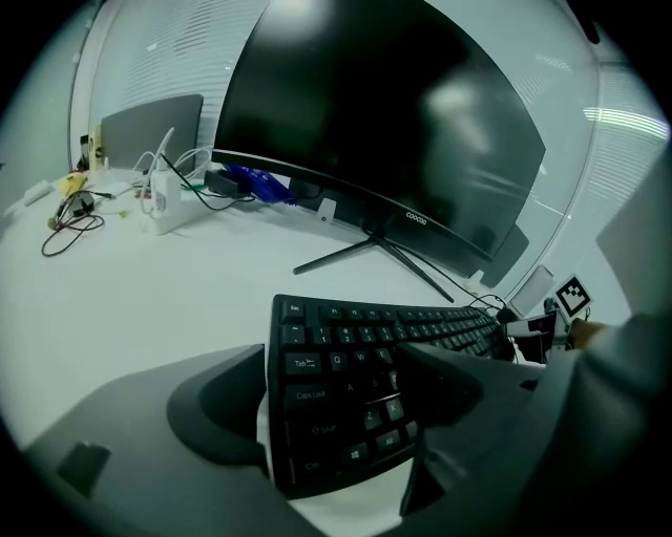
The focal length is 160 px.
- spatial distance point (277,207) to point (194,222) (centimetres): 19.6
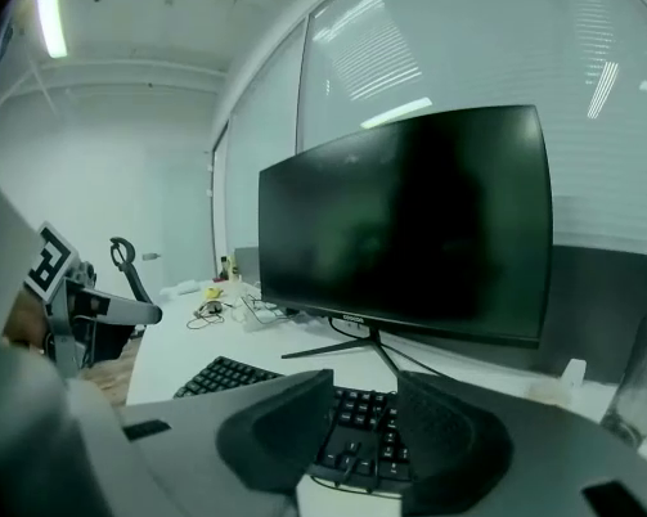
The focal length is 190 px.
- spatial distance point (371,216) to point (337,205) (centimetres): 7.5
